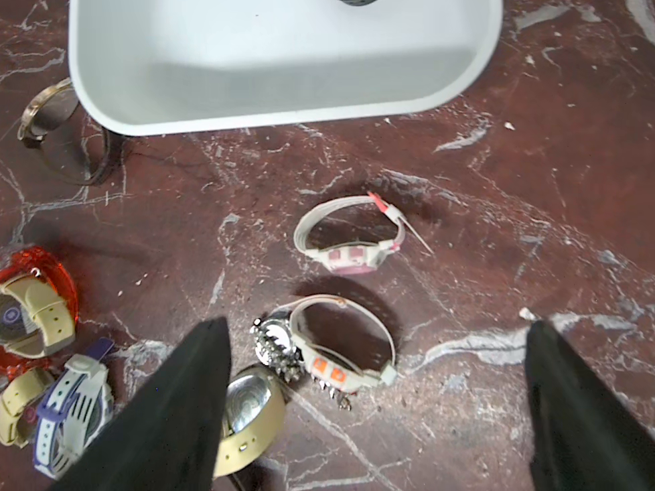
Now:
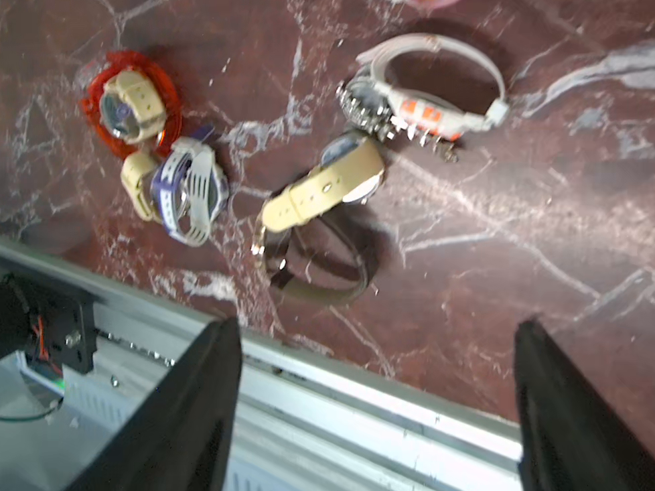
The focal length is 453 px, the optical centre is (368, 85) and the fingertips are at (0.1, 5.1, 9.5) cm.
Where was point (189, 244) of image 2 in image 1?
[50, 474]
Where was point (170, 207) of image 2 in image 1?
[48, 439]
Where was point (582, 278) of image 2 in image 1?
out of view
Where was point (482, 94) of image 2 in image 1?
[376, 348]
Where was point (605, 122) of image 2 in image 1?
[464, 387]
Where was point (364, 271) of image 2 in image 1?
out of view
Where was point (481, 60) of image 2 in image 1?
[379, 324]
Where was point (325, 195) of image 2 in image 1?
[240, 455]
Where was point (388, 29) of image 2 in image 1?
[306, 278]
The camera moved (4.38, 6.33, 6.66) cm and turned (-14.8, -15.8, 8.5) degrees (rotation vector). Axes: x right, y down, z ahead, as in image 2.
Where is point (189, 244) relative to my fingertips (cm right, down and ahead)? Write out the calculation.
Same point in image 1: (50, 474)
Lens distortion: small
Without the rotation = (50, 474) rotated by (14.8, 15.8, -8.5) degrees = (278, 298)
Disparity in x = 278 - 189 = 89 px
Pixels from centre = 278 - 368 = -90 px
Depth = (focal length · move right - pixels from centre · move ahead) / disparity = (453 · 4.38 - (-90) · 6.66) / 89 = (1984.14 - (-599.4)) / 89 = 2583.54 / 89 = 29.0 cm
Right of the camera ≈ -11.5 cm
Down from the camera ≈ 9.5 cm
From the fingertips = (right, down, depth) - fingertips = (-11.5, 9.5, 29.0) - (0.1, 5.1, 9.5) = (-11.6, 4.4, 19.5) cm
Between the fingers? no
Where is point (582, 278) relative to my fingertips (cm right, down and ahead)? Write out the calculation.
Same point in image 1: out of view, so can't triangulate
Depth by eye ≈ 21.0 cm
Right of the camera ≈ 9.9 cm
Down from the camera ≈ 8.4 cm
From the fingertips = (right, down, depth) - fingertips = (9.9, 8.4, 21.0) - (0.1, 5.1, 9.5) = (9.8, 3.3, 11.5) cm
Between the fingers? no
